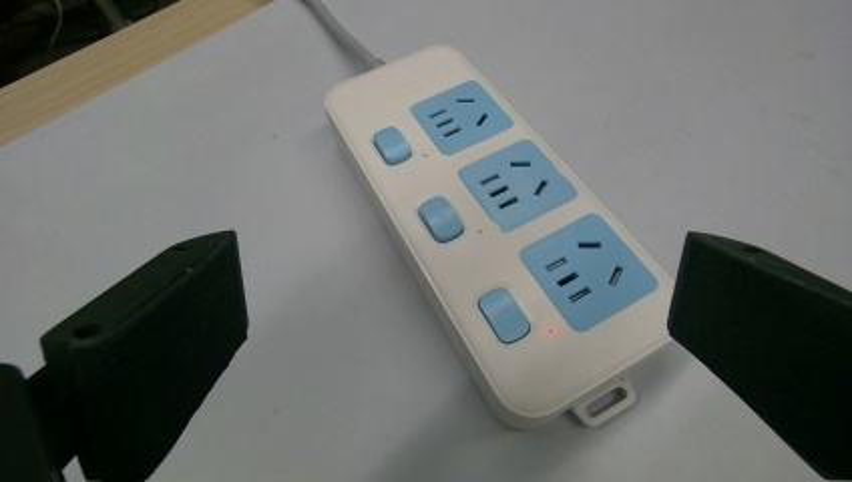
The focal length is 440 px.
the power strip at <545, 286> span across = 7.1 cm
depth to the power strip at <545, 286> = 14.6 cm
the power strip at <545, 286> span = 17.2 cm
